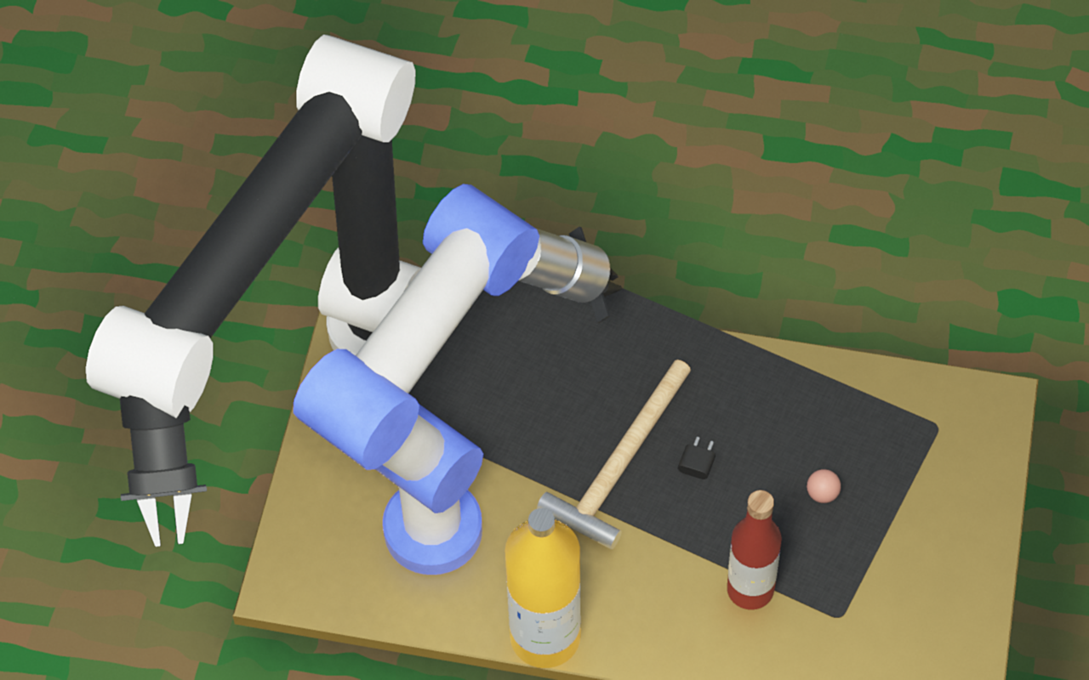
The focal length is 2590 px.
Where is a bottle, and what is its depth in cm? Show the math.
Position in the image: (544, 590)
Endpoints: (507, 588), (579, 588)
Size in pixels = 579 - 507 = 72 px
Physical size ~ 8.6 cm
Distance from the camera = focal length * physical size / size in pixels = 2590 * 8.6 / 72 = 309.4 cm
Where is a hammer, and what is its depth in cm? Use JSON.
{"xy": [616, 466], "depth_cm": 333.6}
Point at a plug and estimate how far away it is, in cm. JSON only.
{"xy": [697, 461], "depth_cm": 334.2}
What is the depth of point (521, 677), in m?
4.062
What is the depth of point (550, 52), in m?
4.714
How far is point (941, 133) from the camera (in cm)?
460.6
